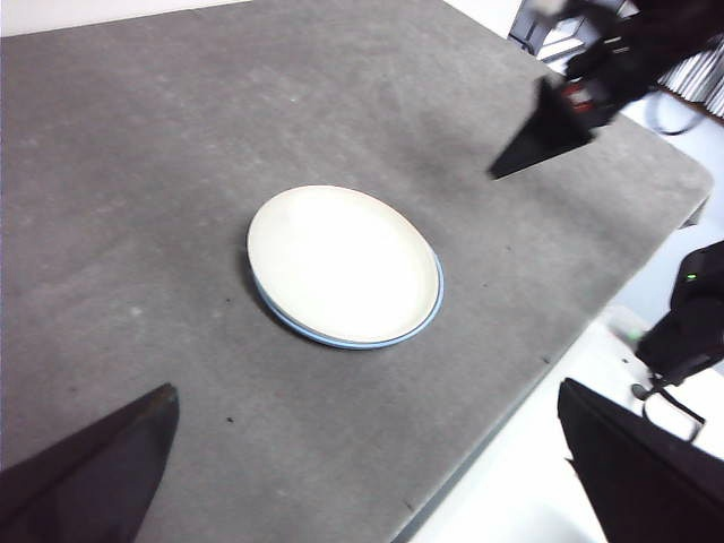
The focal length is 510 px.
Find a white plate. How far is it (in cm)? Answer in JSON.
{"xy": [343, 268], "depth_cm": 54.3}
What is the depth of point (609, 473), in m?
0.099
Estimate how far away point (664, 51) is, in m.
0.407
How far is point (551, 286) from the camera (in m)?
0.617
